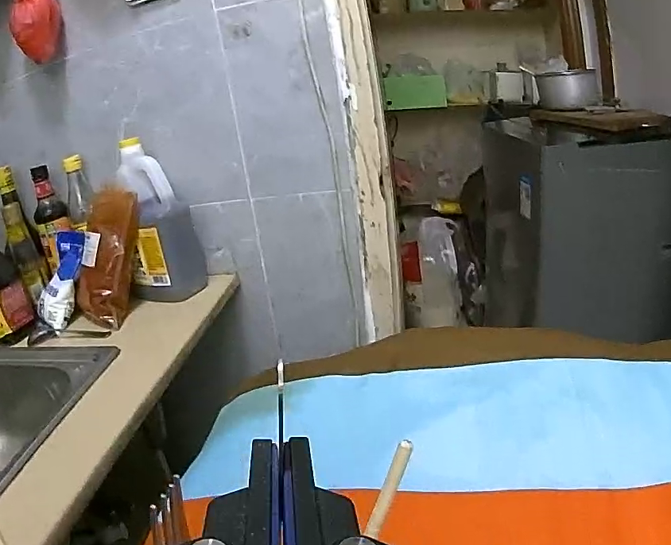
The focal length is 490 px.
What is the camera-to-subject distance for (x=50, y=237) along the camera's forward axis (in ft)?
2.38

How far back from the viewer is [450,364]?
460 millimetres

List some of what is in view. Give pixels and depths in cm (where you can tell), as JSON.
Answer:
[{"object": "wooden stick", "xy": [388, 487]}, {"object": "striped cloth", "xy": [544, 428], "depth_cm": 36.3}]

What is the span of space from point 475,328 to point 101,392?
425 millimetres

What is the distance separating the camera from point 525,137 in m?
1.12

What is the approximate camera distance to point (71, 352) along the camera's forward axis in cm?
59.1

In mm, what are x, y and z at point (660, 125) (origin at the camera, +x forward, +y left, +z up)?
(993, -823, 387)

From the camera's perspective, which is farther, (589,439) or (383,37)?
(383,37)

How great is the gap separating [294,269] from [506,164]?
775mm

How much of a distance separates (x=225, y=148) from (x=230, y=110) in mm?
60

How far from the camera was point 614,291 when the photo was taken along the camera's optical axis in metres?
1.09

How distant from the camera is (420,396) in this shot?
1.387 ft

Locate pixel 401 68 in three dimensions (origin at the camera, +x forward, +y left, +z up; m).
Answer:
(1.809, -0.278, 0.806)

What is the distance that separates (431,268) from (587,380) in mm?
1257

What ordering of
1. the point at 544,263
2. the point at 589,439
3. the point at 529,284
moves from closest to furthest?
1. the point at 589,439
2. the point at 544,263
3. the point at 529,284

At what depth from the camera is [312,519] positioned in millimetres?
85

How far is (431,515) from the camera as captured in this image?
0.30 meters

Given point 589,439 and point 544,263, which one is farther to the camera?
point 544,263
